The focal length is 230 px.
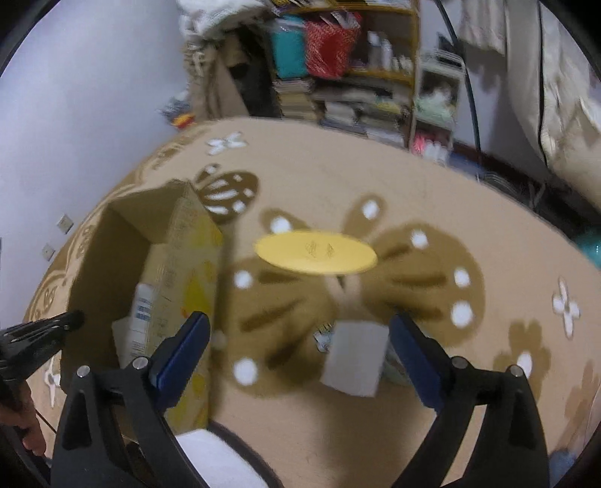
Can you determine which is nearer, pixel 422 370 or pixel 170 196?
pixel 422 370

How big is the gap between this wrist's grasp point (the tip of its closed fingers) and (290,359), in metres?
0.113

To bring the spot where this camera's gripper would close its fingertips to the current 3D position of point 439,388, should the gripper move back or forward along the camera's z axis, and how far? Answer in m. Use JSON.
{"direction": "back", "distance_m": 0.073}

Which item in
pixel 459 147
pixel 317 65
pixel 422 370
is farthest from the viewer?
pixel 459 147

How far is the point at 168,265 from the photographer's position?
6.61 inches

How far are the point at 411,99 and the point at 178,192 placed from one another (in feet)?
3.181

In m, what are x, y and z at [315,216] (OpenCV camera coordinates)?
(0.022, -0.043, 0.301)

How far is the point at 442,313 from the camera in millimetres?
208

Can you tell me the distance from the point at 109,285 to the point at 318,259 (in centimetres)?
27.0

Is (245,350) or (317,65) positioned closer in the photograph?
(245,350)

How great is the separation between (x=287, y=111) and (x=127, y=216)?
3.506 feet

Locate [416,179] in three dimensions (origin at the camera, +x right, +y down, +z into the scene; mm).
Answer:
(186, -110, 322)

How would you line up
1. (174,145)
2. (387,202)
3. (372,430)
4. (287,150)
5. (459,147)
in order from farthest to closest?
(459,147)
(174,145)
(287,150)
(387,202)
(372,430)

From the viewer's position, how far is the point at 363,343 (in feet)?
0.554

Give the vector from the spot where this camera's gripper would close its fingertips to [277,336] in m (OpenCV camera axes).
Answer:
(-0.023, 0.054, 0.099)

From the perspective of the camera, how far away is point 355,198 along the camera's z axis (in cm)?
31.1

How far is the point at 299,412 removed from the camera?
0.182 meters

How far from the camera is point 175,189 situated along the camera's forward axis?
0.216 m

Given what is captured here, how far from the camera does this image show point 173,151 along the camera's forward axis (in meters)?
0.511

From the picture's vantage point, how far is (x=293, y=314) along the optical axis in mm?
239

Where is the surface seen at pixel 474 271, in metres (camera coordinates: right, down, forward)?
(0.215, 0.026, 0.223)

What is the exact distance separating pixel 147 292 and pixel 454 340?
349 millimetres

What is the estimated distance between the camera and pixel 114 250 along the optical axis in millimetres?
234

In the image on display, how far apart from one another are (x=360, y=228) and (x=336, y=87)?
98.9 centimetres

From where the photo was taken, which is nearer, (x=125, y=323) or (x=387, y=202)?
(x=125, y=323)

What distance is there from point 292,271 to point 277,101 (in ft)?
3.662

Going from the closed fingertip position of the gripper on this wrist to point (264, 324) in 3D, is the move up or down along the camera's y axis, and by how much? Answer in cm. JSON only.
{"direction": "down", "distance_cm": 4.4}
